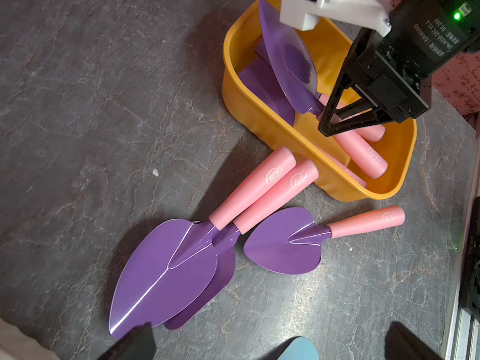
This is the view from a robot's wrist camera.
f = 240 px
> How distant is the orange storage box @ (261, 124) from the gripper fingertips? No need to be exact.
8 inches
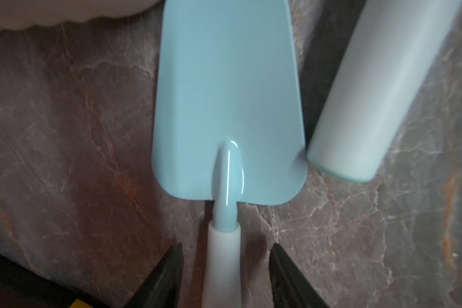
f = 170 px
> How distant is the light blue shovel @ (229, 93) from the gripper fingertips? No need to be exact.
3 inches
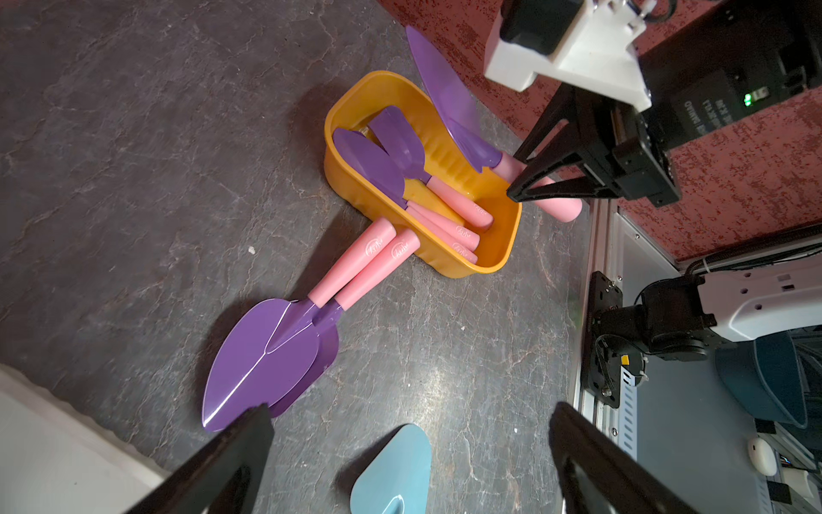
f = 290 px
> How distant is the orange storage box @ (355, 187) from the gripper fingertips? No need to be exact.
9 inches
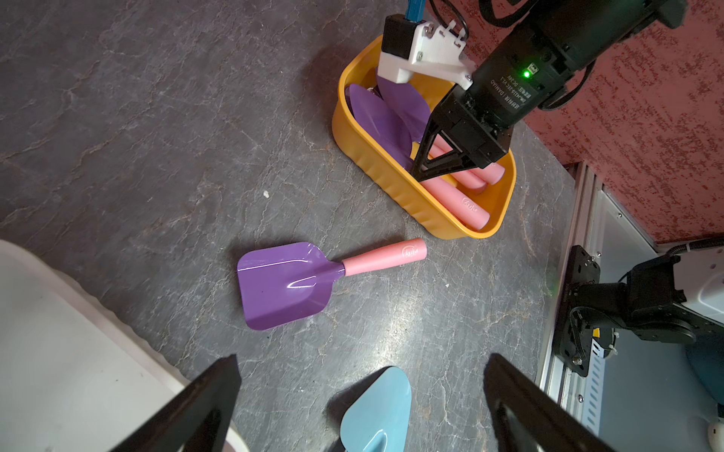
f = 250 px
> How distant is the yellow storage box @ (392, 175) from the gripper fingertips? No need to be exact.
9 inches
